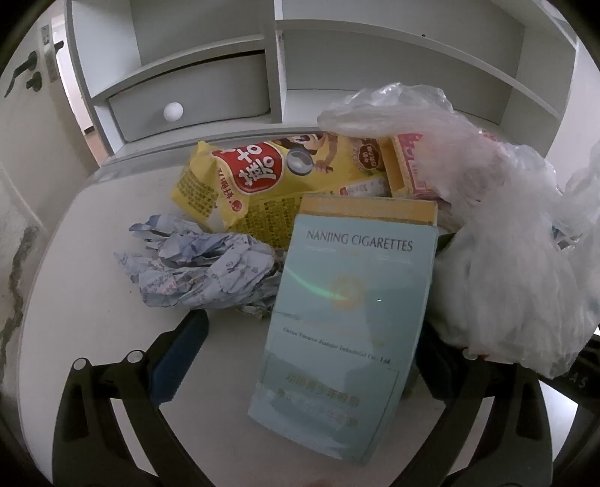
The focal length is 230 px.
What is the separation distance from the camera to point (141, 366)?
54 millimetres

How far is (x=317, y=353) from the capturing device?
69 millimetres

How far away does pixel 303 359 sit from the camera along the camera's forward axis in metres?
0.070

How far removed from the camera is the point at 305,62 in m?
0.200
